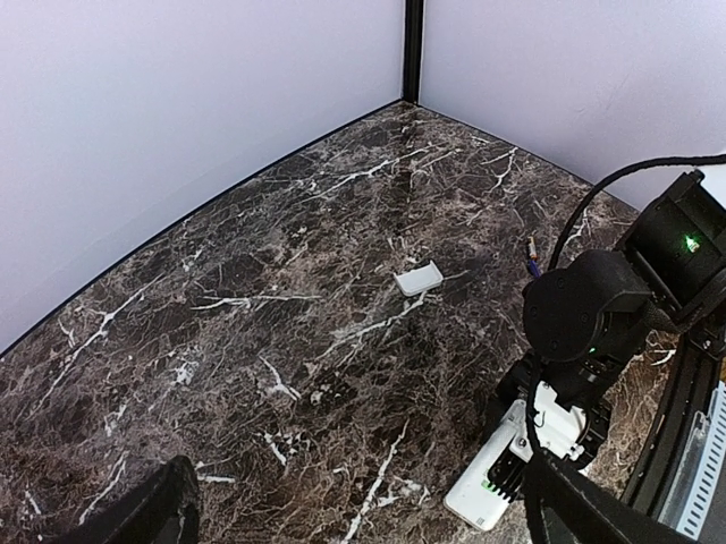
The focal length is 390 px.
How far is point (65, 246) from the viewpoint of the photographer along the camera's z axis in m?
0.473

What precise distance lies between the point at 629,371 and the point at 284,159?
2.181 feet

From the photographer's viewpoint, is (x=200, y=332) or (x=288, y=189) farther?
(x=288, y=189)

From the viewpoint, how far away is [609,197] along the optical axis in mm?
603

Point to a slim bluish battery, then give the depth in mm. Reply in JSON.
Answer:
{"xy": [532, 264], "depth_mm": 489}

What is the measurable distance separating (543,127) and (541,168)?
0.417ft

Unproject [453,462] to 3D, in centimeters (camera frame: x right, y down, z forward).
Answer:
(9.7, 18.5, 34.2)

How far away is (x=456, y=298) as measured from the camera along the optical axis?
0.472m

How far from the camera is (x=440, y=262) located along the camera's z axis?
0.511 m

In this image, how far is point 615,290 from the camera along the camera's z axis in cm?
18.1

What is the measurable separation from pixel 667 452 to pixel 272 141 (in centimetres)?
77.3

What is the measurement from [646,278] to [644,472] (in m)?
0.256

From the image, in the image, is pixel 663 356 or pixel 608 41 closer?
pixel 663 356

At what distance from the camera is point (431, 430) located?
366 mm

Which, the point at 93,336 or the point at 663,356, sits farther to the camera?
the point at 93,336

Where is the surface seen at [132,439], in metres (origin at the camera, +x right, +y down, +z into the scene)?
(-0.247, 0.185, 0.359)

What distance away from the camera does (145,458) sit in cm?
34.5

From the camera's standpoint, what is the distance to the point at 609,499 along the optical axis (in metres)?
0.060
